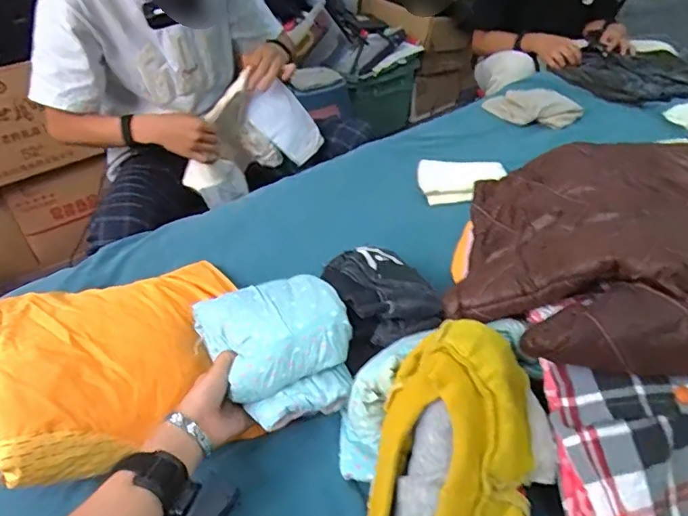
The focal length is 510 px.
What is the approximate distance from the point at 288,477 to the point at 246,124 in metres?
0.836

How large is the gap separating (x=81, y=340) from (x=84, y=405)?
0.249ft

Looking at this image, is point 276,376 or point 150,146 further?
point 150,146

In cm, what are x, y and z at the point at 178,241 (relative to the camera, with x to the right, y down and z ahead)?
(-29.2, -2.9, 89.7)

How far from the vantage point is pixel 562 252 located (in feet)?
1.655

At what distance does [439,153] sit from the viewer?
1.117 metres

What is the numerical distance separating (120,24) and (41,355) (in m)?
0.930

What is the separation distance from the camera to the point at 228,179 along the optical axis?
3.819ft

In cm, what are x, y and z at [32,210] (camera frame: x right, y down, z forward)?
(-92.1, -13.9, 150.4)

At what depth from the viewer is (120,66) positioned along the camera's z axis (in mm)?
1215

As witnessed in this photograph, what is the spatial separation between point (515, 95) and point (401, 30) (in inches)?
42.31

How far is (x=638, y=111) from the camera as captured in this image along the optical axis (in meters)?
1.167

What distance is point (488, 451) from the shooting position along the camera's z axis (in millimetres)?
406

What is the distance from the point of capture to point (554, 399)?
18.23 inches

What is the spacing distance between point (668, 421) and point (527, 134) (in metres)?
0.865

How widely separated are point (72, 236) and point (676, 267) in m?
1.662

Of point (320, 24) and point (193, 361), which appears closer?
point (193, 361)

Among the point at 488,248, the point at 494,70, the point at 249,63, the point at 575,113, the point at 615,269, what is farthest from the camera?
the point at 494,70

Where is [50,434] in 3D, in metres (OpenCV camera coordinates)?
(-0.262, 0.157, 0.453)

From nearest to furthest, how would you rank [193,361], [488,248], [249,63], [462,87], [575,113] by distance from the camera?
[193,361] → [488,248] → [249,63] → [575,113] → [462,87]

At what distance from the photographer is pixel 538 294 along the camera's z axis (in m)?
0.493

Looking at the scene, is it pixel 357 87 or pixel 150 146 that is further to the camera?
pixel 357 87

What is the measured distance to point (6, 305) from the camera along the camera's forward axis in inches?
23.42
